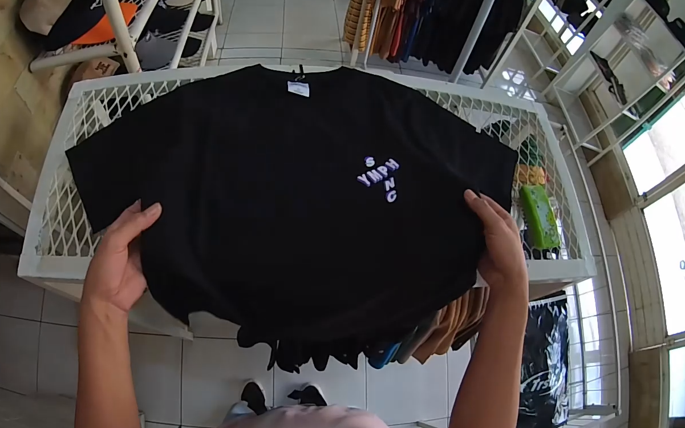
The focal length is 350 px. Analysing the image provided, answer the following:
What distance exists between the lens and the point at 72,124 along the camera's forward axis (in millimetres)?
469

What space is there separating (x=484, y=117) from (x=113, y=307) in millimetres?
665

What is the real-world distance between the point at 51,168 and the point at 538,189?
81.4 centimetres

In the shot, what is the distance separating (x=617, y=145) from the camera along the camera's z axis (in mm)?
1912

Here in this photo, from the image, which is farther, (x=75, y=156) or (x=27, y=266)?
(x=75, y=156)

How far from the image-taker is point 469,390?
38.4 cm

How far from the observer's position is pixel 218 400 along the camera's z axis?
1255mm

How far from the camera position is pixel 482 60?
1851 millimetres

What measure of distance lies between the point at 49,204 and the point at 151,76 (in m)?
0.295

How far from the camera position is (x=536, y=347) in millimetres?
876

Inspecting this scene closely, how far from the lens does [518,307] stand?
0.382 metres

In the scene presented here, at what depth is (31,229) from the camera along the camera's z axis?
1.259 feet

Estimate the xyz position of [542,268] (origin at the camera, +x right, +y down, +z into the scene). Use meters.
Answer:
(0.351, 0.084, 0.533)

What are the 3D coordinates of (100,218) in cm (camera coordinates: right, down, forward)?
(-33.4, -0.1, 40.6)

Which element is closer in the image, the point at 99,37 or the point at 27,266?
the point at 27,266

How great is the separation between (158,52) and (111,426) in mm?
1007

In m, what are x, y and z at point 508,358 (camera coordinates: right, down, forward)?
(0.212, 0.171, 0.374)

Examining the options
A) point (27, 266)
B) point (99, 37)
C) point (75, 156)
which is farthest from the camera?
point (99, 37)

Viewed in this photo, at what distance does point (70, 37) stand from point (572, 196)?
107.7 cm

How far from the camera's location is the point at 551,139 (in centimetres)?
63.7

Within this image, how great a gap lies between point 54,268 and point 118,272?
185 millimetres

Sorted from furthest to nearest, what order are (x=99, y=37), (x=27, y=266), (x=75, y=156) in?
(x=99, y=37) > (x=75, y=156) > (x=27, y=266)
